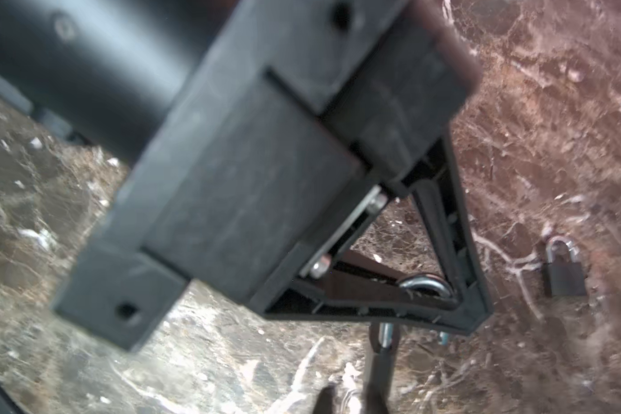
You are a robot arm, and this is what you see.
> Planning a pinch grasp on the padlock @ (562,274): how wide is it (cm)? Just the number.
3.4
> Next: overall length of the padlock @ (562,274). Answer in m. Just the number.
0.052
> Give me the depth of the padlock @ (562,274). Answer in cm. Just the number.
26.0
